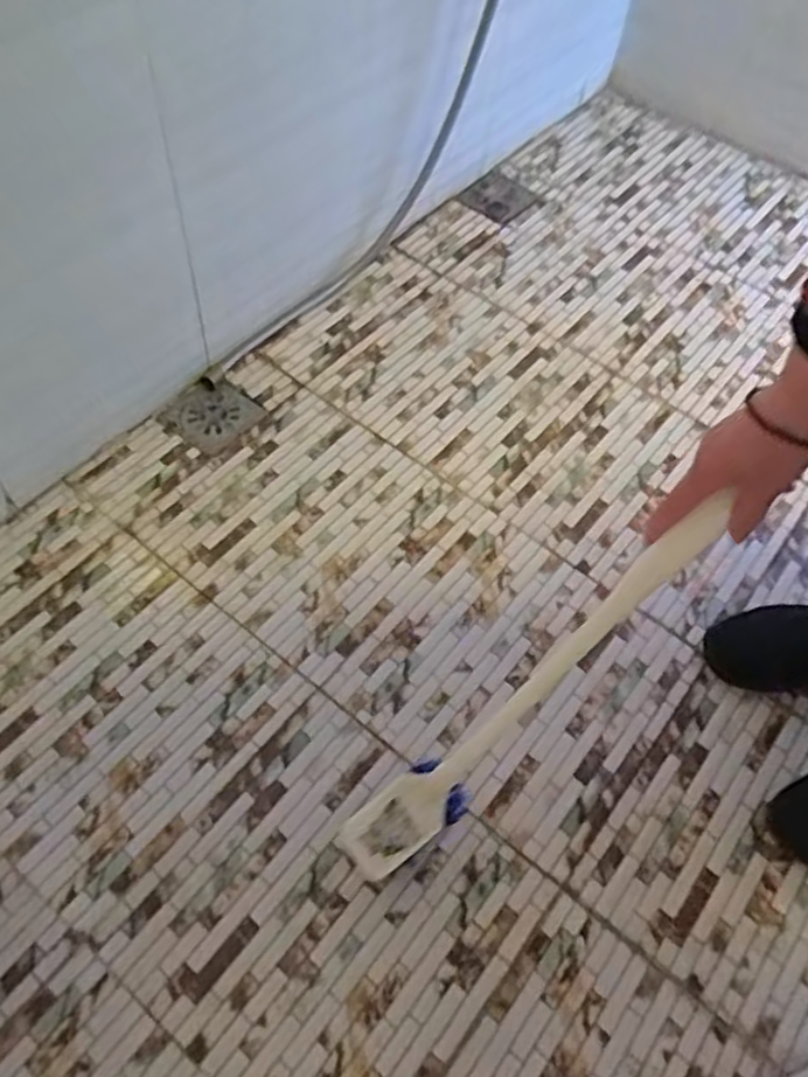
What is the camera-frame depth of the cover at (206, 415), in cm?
102.5
